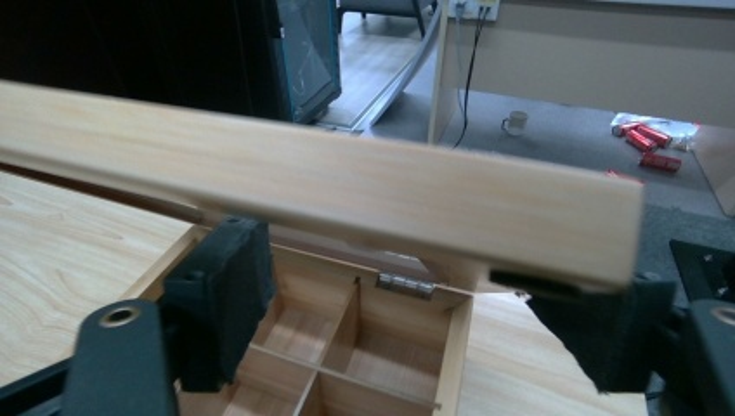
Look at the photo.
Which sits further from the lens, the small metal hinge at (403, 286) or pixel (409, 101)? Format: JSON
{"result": "pixel (409, 101)"}
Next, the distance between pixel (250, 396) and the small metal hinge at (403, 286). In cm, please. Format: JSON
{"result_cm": 14.1}
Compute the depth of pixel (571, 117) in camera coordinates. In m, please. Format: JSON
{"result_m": 2.046}
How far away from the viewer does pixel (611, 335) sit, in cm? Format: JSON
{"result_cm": 6.9}
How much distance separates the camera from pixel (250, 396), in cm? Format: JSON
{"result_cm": 27.6}
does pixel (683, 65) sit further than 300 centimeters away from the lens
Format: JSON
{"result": false}
